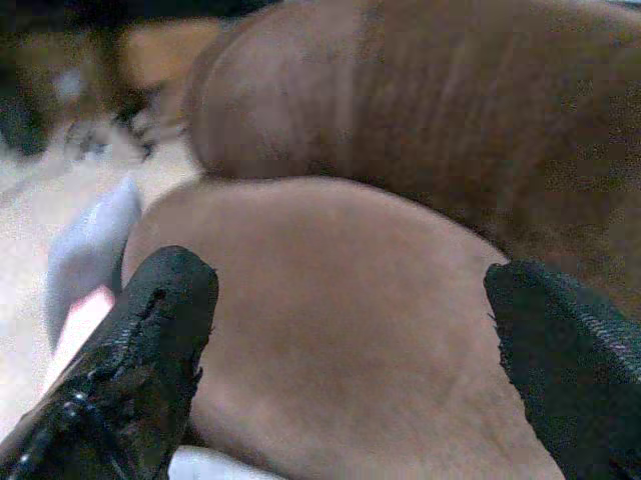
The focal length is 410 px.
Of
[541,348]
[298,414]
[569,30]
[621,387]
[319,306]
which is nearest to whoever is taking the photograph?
[621,387]

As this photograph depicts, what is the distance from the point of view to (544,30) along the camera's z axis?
0.598m

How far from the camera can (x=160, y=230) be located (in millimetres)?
619

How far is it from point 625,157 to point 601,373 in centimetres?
51.8

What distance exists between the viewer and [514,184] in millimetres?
614

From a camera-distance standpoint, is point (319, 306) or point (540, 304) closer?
point (540, 304)

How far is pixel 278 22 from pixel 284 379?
1.995ft

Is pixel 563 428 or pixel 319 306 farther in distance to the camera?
pixel 319 306

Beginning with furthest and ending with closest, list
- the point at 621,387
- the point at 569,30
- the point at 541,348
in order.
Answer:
the point at 569,30 > the point at 541,348 > the point at 621,387

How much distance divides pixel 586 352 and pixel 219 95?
709mm

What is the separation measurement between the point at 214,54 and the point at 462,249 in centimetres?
52.9

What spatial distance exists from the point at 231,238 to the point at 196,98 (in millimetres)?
282

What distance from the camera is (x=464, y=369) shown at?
0.438 metres

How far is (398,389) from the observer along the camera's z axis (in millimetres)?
409

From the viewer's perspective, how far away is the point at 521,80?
60.5 cm

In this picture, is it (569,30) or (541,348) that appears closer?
(541,348)

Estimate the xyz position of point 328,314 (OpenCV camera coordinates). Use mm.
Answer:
(10, 93, 475)

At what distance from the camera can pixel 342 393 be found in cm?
40.4

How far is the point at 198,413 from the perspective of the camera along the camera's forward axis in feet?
1.347

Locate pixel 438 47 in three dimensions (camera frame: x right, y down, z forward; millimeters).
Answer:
(200, -318, 676)

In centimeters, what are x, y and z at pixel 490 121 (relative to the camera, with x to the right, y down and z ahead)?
(26.9, -18.1, 63.3)

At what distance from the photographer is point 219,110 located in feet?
2.291

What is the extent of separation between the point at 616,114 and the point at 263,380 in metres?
0.528
